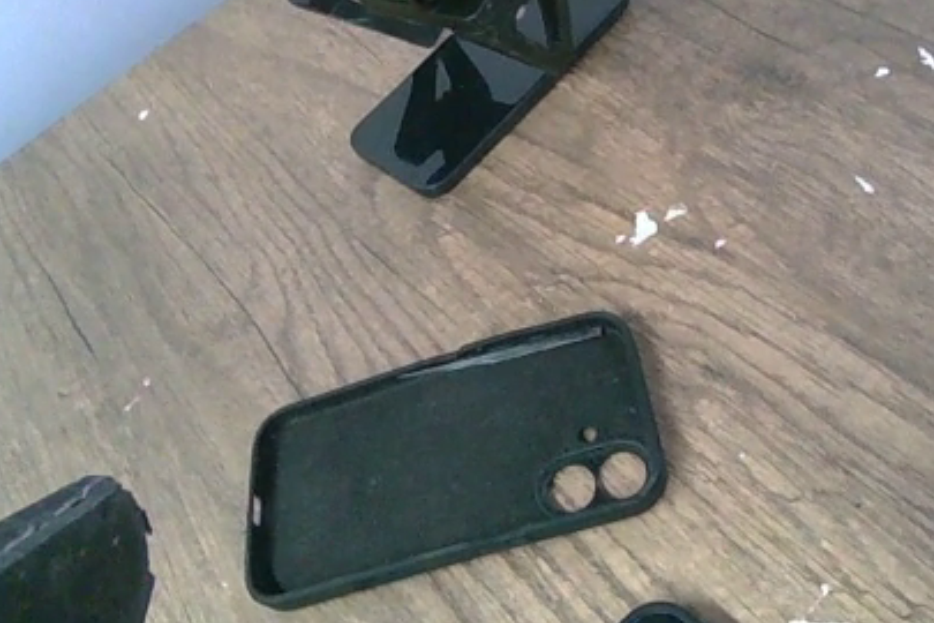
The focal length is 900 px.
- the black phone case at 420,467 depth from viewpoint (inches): 13
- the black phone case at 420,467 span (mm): 154
